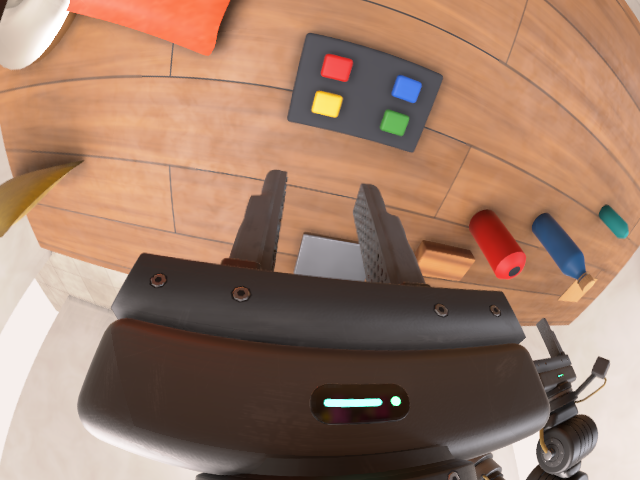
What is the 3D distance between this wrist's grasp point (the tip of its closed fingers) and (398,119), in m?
0.230

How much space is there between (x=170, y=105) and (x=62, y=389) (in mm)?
2646

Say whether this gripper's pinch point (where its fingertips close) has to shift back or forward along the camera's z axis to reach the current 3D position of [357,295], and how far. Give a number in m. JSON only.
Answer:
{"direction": "back", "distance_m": 0.085}

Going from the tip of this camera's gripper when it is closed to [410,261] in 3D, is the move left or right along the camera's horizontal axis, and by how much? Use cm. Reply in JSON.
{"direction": "right", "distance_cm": 3.3}

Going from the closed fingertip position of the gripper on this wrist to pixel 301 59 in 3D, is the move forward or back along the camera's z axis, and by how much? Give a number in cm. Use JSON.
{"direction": "forward", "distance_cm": 12.7}

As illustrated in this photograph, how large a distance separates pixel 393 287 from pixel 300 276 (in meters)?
0.025

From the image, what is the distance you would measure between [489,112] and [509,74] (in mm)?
70

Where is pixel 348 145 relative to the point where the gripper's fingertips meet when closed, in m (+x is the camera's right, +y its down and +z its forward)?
(0.039, -0.105, 0.215)

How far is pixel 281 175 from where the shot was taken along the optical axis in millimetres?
136

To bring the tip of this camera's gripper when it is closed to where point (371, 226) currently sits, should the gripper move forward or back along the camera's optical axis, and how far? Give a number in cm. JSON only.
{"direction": "back", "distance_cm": 3.1}

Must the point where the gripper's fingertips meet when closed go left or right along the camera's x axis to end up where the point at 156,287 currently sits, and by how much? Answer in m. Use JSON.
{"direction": "left", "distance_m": 0.039}

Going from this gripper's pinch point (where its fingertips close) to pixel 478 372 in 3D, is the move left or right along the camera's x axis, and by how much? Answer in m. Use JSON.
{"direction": "right", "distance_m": 0.036}

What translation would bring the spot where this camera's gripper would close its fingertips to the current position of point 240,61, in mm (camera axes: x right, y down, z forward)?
(-101, -199, 136)

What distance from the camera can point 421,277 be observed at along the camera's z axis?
9.4 cm

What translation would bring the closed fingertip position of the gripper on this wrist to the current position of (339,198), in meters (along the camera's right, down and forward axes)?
(0.029, -0.038, 0.271)

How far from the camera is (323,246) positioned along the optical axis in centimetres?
47.1

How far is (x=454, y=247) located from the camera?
481mm

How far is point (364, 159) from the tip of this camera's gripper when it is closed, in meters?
0.253

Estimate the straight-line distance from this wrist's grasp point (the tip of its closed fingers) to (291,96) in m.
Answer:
0.235

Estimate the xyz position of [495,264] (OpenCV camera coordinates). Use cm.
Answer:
(26.8, 3.7, 36.0)
